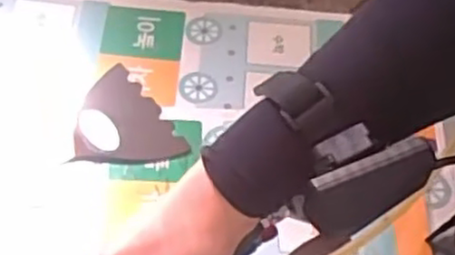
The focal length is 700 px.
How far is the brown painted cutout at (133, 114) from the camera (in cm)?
66.1
